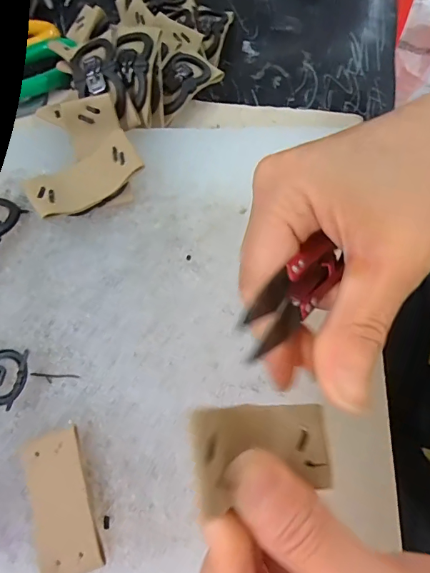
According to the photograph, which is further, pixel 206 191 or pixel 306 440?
pixel 206 191

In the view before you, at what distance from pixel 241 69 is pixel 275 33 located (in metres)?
0.04

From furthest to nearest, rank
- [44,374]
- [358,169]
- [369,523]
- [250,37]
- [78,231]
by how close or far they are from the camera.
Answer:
[250,37] → [78,231] → [44,374] → [369,523] → [358,169]

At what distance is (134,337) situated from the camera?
0.21 meters

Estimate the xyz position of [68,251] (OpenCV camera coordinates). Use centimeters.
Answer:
(-8.0, -1.9, 22.9)

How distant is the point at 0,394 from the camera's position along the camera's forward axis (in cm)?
20.5

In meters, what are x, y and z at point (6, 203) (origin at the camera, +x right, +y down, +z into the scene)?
(-0.116, -0.046, 0.234)

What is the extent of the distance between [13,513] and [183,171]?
0.19 m

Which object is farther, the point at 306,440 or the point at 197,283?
the point at 197,283

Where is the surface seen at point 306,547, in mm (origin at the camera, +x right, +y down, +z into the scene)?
(24, 69, 112)

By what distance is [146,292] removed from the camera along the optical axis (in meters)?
0.22

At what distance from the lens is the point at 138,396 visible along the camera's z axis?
0.21m

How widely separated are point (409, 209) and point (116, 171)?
0.15 m

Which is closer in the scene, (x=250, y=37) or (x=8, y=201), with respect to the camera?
(x=8, y=201)

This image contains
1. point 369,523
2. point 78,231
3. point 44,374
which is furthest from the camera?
point 78,231

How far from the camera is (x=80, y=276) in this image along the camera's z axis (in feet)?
0.74

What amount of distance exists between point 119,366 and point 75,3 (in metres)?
0.30

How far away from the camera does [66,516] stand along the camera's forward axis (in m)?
0.18

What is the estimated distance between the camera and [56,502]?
0.19m

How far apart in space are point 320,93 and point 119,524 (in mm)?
298

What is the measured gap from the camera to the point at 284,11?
33.1cm

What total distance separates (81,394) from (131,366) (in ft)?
0.09

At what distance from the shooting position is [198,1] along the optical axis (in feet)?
1.11
